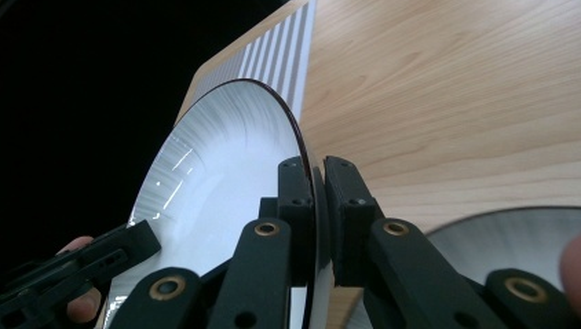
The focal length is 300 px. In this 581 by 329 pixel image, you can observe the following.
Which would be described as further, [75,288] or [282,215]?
[75,288]

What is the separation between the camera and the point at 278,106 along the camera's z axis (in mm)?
138

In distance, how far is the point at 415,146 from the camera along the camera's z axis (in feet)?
0.71

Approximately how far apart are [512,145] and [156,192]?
0.23 meters

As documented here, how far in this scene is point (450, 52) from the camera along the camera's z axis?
0.759 ft

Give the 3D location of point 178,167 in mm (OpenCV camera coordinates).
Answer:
(-77, 2, 206)

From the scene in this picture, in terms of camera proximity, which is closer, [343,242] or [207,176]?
[343,242]

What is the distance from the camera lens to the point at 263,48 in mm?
470

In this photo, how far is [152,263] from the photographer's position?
190mm

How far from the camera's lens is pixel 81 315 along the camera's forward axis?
172 mm

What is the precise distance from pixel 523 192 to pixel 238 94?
0.16m

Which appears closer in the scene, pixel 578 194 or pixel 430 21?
pixel 578 194

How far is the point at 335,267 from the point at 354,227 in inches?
0.51

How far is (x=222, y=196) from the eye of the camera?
185 mm

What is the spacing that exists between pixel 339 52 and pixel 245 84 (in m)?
0.20

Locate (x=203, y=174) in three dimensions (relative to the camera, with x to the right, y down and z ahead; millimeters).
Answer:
(-59, 6, 201)

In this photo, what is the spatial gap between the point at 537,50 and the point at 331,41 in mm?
208

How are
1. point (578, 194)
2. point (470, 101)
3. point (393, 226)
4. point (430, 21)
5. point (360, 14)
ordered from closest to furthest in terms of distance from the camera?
point (393, 226)
point (578, 194)
point (470, 101)
point (430, 21)
point (360, 14)

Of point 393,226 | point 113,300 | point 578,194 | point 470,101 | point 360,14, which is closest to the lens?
point 393,226

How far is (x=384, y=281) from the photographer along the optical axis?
0.07 meters

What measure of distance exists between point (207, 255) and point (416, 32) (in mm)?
252

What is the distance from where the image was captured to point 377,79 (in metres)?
0.27

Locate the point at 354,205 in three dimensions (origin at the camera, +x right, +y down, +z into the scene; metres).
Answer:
(0.016, 0.010, 0.076)
